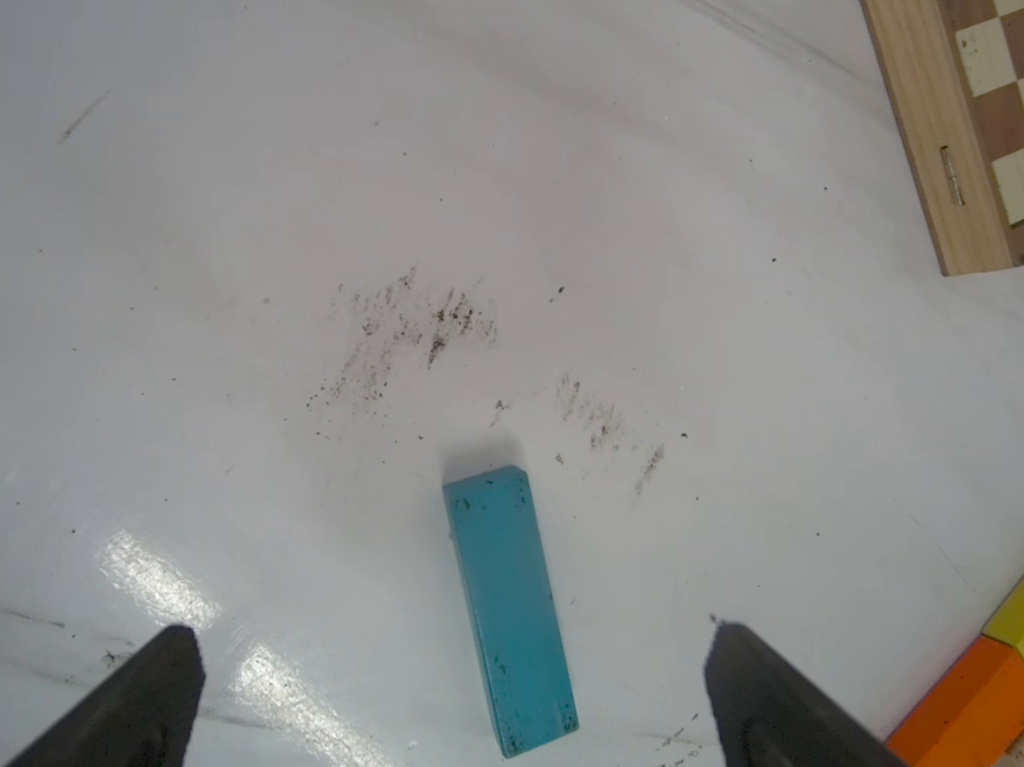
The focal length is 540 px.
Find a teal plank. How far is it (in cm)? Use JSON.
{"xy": [509, 608], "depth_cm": 18.6}
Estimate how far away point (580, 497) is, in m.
0.208
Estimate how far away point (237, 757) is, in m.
0.182
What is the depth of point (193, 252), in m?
0.183
